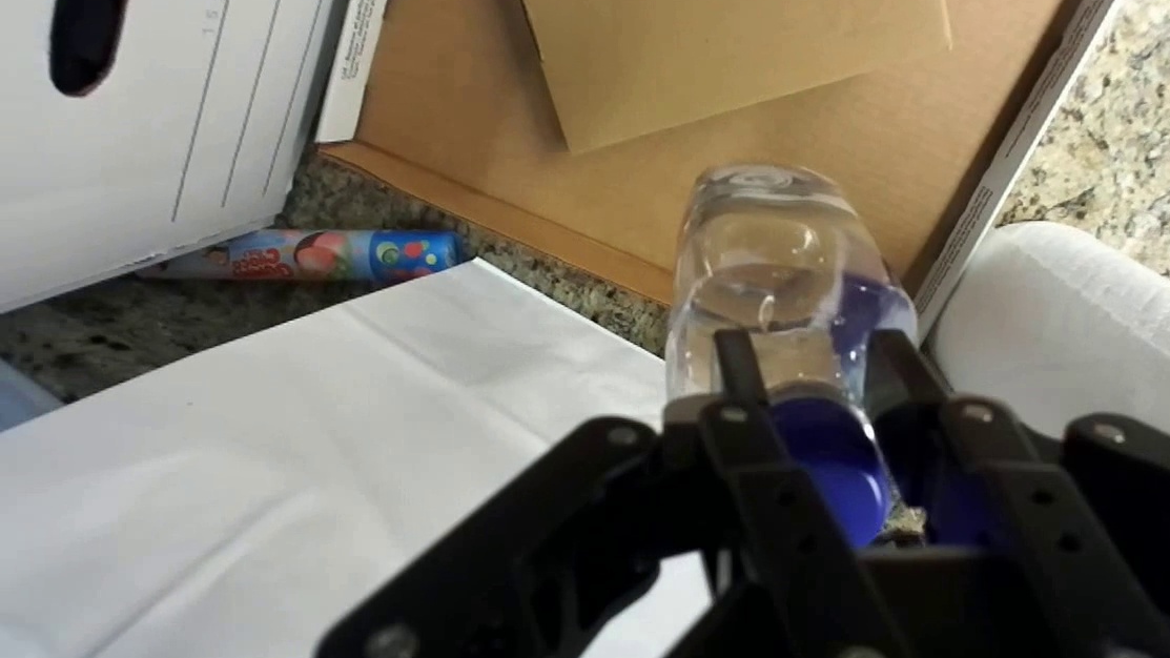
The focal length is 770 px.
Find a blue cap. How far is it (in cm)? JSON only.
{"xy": [820, 429], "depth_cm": 14.9}
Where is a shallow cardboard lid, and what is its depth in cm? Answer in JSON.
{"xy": [694, 24], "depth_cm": 43.7}
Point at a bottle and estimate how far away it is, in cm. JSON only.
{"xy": [782, 271], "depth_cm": 19.8}
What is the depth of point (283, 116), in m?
0.48
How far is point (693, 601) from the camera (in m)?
0.32
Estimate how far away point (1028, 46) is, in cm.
46.6
